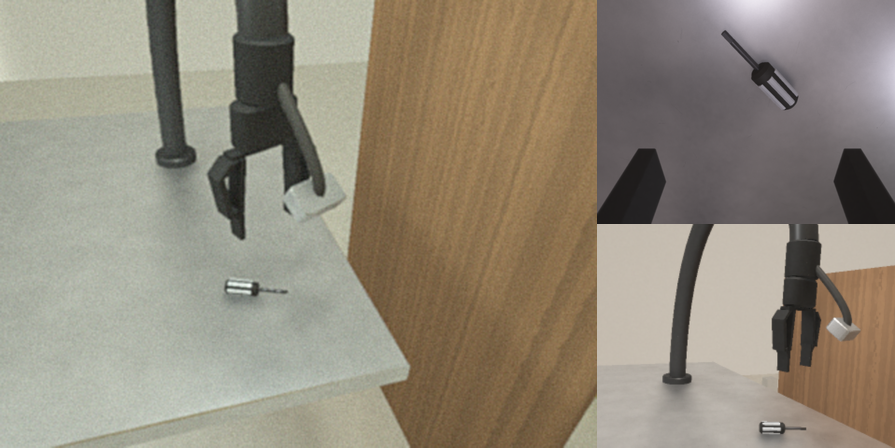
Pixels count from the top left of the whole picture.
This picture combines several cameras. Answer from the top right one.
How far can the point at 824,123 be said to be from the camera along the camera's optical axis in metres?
0.26

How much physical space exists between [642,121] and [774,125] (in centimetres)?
14.3

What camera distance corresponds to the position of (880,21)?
7.52 inches

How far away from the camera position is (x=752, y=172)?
30.5cm

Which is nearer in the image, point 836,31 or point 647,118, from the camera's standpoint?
point 836,31

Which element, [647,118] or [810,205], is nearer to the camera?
[647,118]

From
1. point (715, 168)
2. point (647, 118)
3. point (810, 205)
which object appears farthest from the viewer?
point (810, 205)

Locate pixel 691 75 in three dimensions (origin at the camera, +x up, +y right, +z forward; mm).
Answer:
(35, -51, 223)

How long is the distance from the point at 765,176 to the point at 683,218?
0.16 meters

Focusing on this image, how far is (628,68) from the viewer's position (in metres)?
0.22

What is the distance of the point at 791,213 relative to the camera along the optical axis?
1.184 ft

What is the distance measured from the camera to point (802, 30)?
7.73 inches

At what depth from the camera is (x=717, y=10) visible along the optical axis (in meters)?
0.19

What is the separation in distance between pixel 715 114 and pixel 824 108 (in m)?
0.11

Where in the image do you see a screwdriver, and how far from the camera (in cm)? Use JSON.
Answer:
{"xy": [767, 79], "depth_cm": 20.0}

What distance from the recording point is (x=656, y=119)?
0.26 meters

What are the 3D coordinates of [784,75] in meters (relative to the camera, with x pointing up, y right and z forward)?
(0.035, 0.036, 0.221)

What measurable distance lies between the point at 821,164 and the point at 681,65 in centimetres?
20.3
